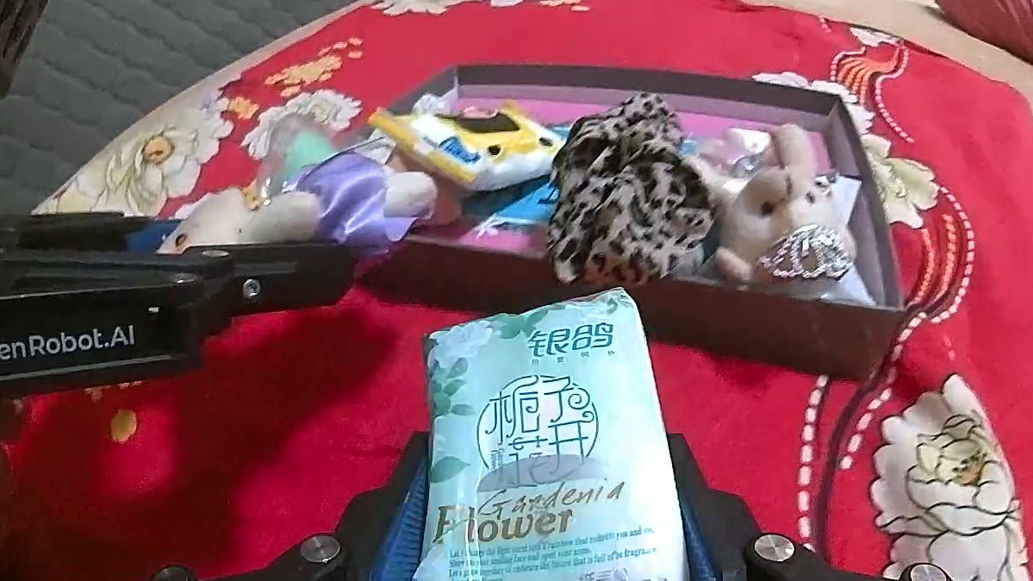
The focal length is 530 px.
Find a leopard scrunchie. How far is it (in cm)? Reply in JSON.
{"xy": [631, 212], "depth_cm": 17.5}
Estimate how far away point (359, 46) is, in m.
0.507
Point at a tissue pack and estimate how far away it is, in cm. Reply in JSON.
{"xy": [554, 551], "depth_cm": 8.5}
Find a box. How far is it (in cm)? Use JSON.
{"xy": [487, 263], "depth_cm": 20.8}
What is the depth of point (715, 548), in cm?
7.7
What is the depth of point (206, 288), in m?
0.100
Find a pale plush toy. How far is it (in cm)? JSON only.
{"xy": [769, 216], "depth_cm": 17.2}
